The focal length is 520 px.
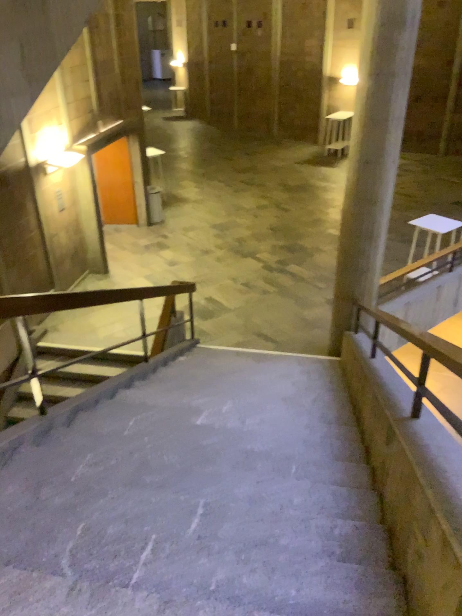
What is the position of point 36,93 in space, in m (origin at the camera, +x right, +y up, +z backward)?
(-1.16, 1.24, -3.08)

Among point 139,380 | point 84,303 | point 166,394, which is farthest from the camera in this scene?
point 139,380

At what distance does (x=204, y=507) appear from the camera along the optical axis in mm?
2299

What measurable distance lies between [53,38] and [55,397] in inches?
90.4

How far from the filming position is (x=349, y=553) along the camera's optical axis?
198cm

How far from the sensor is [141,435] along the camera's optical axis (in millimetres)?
3176

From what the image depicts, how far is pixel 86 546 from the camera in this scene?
1942 millimetres

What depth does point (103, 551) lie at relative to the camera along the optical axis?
1.91 metres

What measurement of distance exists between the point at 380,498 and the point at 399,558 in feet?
1.76

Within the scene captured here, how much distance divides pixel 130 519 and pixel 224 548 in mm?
429

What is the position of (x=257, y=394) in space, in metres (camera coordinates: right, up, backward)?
(0.23, -0.79, -4.34)

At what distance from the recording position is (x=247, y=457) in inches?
115

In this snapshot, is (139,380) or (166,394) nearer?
(166,394)

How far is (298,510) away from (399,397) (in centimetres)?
98

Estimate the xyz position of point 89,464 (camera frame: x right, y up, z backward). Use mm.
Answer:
(-730, -844, -2666)

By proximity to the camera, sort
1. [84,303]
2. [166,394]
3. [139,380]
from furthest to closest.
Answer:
[139,380] → [166,394] → [84,303]

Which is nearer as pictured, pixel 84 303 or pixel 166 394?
pixel 84 303

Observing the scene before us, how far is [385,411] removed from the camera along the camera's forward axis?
104 inches

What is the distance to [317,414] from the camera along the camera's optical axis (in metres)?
3.87

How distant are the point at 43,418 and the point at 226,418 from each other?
1.22 m

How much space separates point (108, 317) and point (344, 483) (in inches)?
90.5

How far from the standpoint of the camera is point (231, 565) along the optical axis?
187cm
